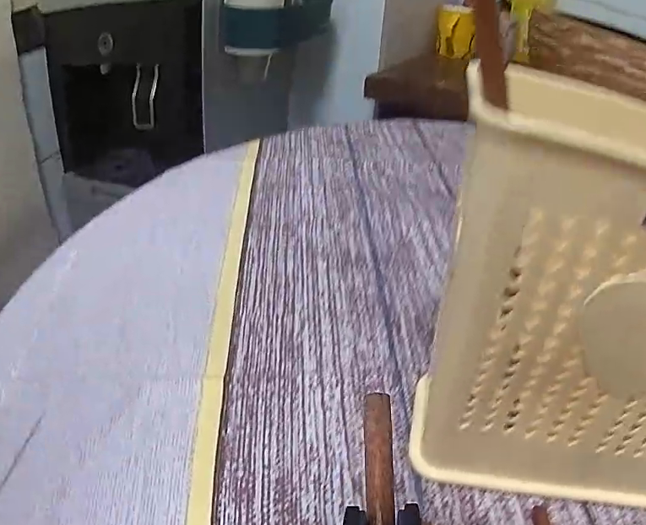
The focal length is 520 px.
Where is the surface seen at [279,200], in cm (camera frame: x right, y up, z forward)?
(-3.3, 4.8, 39.3)

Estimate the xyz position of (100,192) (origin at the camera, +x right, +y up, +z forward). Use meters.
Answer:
(-0.377, 0.136, 0.824)

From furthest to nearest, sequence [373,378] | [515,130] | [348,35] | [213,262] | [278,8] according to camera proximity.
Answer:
1. [348,35]
2. [278,8]
3. [213,262]
4. [373,378]
5. [515,130]

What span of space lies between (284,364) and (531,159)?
17.3 centimetres

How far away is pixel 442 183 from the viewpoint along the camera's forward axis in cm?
43.4

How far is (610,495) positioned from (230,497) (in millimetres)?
166

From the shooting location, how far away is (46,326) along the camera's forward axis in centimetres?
27.7

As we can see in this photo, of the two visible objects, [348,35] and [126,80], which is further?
[348,35]

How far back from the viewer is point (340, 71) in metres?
0.846

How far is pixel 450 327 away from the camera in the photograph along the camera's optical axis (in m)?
0.158

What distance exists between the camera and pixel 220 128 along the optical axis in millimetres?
760

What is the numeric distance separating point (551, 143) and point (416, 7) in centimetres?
86.9

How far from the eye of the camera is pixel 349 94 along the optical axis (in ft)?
2.837

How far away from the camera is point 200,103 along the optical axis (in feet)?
2.299

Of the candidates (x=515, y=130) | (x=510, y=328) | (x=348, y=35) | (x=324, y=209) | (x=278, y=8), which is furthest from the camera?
(x=348, y=35)

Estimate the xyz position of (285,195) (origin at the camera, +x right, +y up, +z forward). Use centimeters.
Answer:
(-3.0, 5.3, 40.0)

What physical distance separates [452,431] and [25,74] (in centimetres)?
87.9

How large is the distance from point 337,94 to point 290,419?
74.4 cm

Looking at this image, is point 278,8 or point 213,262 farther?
point 278,8

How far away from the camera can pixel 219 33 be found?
665 millimetres

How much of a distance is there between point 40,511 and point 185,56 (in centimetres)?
59.9

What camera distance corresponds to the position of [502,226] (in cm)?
12.9

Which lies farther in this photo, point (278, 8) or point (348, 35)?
point (348, 35)
